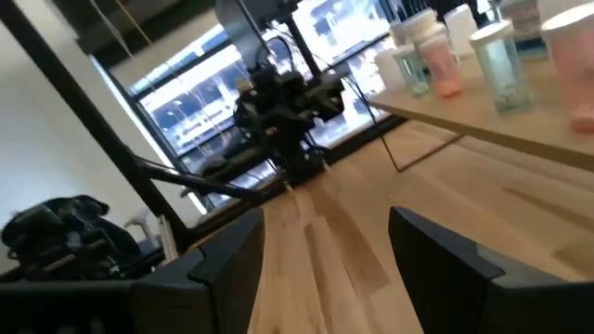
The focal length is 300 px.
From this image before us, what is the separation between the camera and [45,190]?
214.7cm

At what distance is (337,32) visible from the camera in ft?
11.017

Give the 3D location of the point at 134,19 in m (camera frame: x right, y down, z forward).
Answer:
(-1.494, -1.305, 2.633)

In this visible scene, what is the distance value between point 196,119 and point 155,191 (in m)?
2.586

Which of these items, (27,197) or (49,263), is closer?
(49,263)

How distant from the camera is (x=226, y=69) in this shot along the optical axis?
3.037 meters

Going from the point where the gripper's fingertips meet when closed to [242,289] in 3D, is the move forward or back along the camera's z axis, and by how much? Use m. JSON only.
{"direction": "back", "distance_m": 0.031}

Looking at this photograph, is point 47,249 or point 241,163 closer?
point 47,249

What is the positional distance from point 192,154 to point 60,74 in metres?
2.715

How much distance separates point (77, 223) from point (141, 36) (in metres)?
2.564

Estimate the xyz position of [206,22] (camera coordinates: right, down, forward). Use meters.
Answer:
(-0.883, -1.327, 2.741)

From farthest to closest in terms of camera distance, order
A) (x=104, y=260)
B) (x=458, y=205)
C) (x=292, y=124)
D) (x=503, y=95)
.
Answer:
(x=104, y=260)
(x=292, y=124)
(x=458, y=205)
(x=503, y=95)

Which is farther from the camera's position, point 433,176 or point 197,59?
point 197,59

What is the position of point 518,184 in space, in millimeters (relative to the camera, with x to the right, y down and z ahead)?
(266, 21, 368)

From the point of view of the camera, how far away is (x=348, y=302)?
34.1 centimetres

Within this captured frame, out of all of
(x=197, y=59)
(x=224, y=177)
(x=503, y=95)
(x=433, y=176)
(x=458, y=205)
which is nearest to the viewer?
(x=503, y=95)

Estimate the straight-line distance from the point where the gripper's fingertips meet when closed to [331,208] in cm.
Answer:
45.4

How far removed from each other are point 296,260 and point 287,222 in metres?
0.142

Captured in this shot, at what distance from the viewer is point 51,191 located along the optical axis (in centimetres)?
217.8

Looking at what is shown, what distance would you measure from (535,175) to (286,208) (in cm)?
44.8

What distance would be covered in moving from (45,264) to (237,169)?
0.612 m

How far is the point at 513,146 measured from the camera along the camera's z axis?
199 mm

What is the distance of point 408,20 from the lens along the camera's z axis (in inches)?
15.02

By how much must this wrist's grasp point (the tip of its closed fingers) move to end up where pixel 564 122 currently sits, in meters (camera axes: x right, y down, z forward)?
(0.150, -0.046, 0.072)

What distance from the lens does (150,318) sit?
0.039m

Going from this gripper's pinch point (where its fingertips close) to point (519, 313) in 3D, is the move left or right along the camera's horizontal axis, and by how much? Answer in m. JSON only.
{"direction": "right", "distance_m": 0.027}

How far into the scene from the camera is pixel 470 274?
0.209 ft
